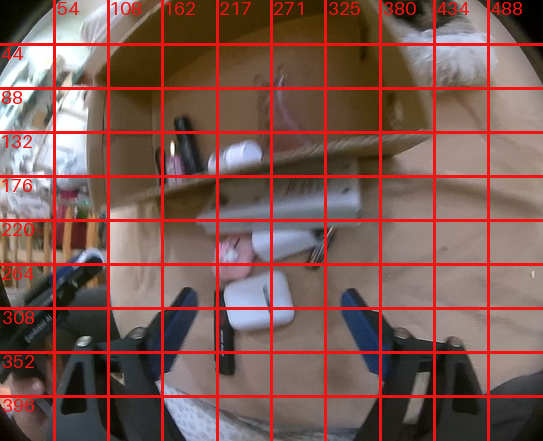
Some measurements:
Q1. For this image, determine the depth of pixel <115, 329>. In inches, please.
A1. 11.1

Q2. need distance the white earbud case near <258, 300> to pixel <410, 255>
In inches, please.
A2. 4.5

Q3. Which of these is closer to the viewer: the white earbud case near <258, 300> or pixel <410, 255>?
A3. pixel <410, 255>

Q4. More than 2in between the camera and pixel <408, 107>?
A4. Yes.

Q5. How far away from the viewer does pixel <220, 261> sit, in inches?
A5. 6.7

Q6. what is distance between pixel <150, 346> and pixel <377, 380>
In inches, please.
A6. 6.1

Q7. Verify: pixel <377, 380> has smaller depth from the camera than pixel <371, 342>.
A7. No.

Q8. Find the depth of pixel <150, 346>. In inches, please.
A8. 2.4

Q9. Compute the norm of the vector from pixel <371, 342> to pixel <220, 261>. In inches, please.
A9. 5.2

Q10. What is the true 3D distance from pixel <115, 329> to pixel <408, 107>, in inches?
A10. 18.8

